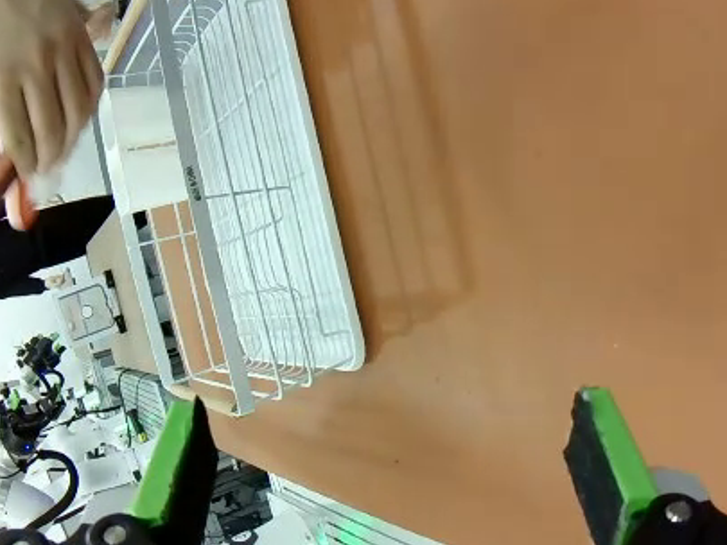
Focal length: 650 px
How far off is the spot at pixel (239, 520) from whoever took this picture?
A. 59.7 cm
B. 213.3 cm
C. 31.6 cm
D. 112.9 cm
B
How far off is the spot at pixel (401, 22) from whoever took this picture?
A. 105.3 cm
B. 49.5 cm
B
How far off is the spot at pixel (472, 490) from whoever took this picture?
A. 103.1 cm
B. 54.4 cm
B
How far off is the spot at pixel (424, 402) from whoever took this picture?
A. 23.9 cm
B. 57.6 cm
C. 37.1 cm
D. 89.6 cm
B
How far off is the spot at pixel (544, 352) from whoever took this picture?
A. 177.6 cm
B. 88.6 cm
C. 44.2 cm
C
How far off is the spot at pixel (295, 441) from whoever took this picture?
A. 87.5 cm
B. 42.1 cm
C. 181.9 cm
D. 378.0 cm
A
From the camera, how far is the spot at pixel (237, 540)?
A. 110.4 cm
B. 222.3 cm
A
